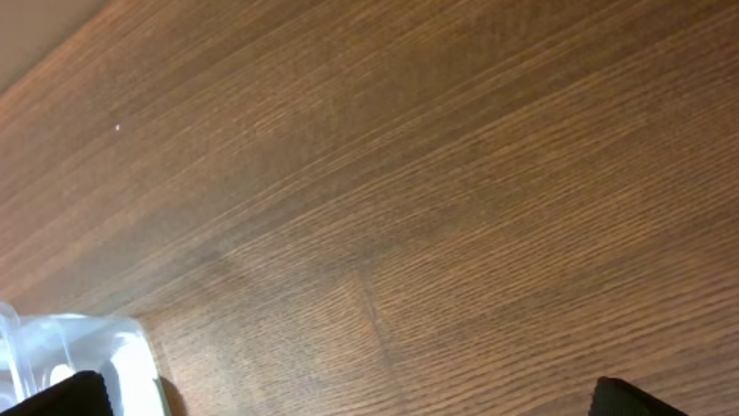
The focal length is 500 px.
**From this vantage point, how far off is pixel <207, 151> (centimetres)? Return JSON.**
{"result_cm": 33.3}

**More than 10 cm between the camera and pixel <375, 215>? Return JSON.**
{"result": true}

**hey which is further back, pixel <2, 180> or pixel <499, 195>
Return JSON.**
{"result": "pixel <2, 180>"}

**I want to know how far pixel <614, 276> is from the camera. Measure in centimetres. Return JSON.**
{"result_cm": 23.8}

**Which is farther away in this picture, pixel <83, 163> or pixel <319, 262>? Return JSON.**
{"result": "pixel <83, 163>"}

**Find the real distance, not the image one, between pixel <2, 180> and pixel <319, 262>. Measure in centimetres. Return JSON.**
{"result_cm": 31.4}

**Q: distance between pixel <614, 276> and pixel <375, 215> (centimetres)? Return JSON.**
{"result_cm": 12.5}

